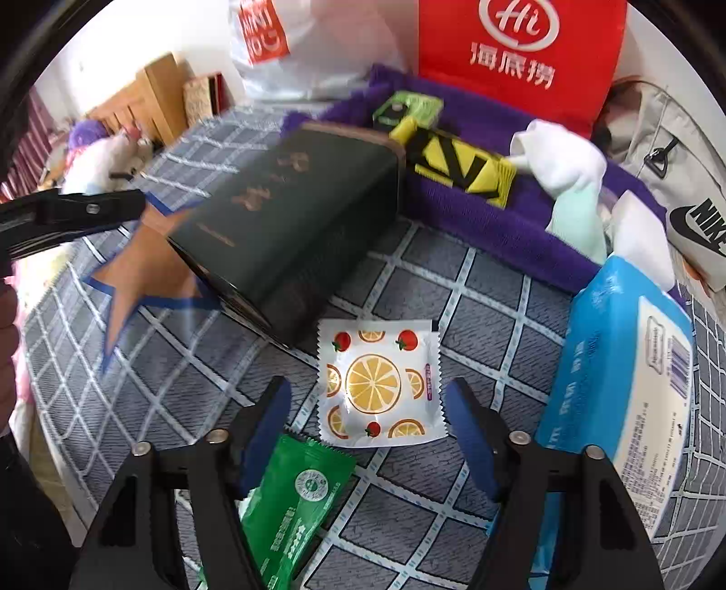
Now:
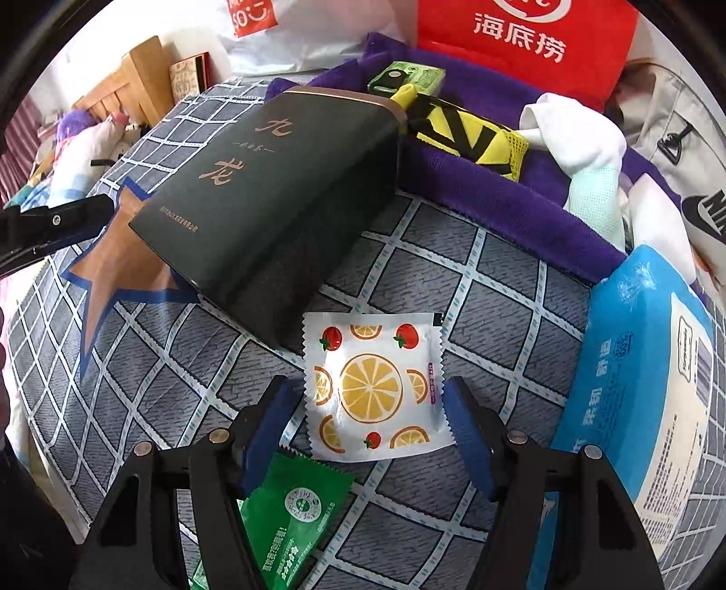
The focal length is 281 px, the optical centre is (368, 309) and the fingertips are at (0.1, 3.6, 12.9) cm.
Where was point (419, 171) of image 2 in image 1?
[416, 200]
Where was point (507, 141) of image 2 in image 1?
[495, 169]
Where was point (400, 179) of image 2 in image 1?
[400, 207]
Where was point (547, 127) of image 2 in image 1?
[533, 154]
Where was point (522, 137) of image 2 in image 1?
[511, 164]
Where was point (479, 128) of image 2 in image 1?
[471, 157]
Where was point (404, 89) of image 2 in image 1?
[405, 123]
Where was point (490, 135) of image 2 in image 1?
[480, 164]
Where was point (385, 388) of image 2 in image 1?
[386, 384]
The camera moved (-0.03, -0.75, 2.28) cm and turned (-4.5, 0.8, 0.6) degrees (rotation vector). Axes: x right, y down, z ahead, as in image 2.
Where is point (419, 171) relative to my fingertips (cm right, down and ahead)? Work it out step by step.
Same point in image 1: (416, 200)
Lens distortion: too large to triangulate
Depth by eye: about 13.8 cm
Right of the camera: about 2.8 cm
Down from the camera: about -7.5 cm
From the fingertips = (right, down, depth) - fingertips = (2.8, -7.5, 13.8) - (0.1, 3.6, 12.9) = (2.7, -11.1, 0.9) cm
Between the fingers? no
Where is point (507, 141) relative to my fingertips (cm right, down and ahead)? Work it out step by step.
Same point in image 1: (495, 169)
Lens distortion: too large to triangulate
Depth by eye: about 14.0 cm
Right of the camera: about 8.9 cm
Down from the camera: about -10.8 cm
From the fingertips = (right, down, depth) - fingertips = (8.9, -10.8, 14.0) - (0.1, 3.6, 12.9) = (8.8, -14.4, 1.1) cm
Between the fingers? no
